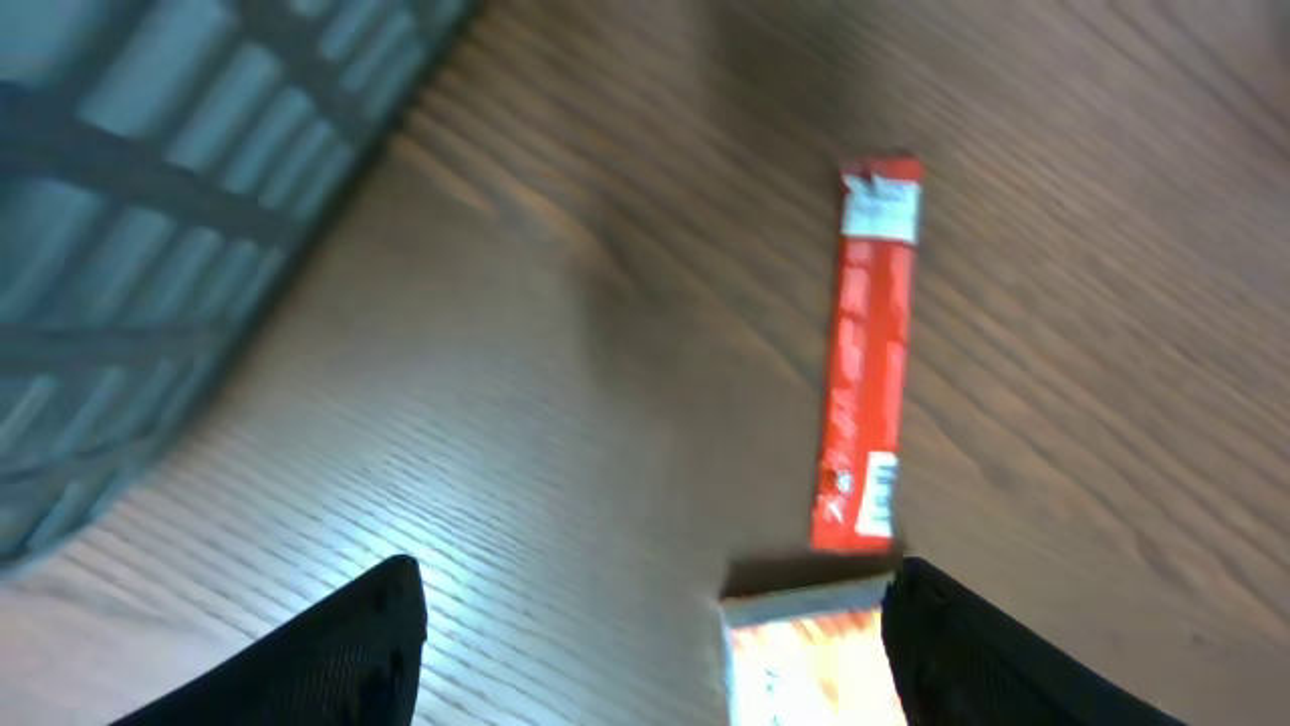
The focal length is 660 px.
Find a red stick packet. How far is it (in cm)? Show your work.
Position in the image: (883, 178)
Endpoints: (851, 551), (882, 157)
Span in the image = sqrt((882 - 851)^2 + (551 - 157)^2) = 395 px
Physical span ≈ 15.7 cm
Distance from the camera = focal length * physical span / span in the image = 660 * 15.7 / 395 = 26.2 cm
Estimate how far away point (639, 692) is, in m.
0.25
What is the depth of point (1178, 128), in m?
0.28
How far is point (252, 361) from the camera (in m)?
0.23
